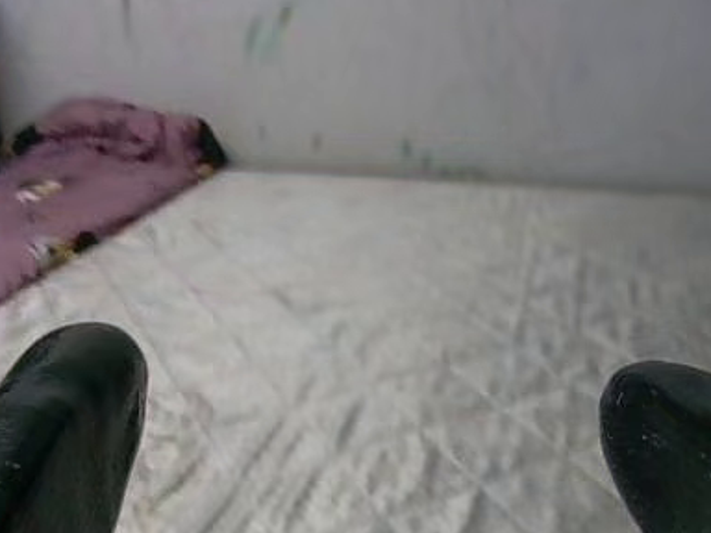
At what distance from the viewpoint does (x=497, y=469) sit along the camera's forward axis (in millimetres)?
682

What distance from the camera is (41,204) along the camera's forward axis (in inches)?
52.72

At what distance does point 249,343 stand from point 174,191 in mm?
613

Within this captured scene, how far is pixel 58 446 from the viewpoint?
0.228 ft

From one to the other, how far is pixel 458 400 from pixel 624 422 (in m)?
0.70

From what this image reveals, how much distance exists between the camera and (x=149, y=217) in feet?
4.40

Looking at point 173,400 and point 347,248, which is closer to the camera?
point 173,400

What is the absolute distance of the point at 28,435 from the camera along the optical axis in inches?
2.69

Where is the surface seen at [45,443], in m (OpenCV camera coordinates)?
(-0.029, 0.017, 0.068)

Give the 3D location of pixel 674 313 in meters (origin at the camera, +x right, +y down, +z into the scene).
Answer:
(0.399, 0.061, 0.942)

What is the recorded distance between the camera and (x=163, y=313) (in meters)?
0.99

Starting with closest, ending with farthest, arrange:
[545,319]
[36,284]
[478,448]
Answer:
[478,448]
[545,319]
[36,284]

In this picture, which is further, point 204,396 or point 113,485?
point 204,396

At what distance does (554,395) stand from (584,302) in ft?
0.75

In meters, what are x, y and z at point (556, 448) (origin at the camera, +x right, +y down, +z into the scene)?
(0.191, 0.175, 0.706)

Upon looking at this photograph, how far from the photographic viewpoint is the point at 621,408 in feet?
0.32

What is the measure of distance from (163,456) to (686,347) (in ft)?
1.96

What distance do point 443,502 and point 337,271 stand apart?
50.8 centimetres

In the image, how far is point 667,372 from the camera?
0.09m

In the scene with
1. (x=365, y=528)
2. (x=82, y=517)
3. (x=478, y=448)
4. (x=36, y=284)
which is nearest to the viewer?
(x=82, y=517)

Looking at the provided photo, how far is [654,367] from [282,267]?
1036mm

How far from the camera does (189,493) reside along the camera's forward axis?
0.66 m
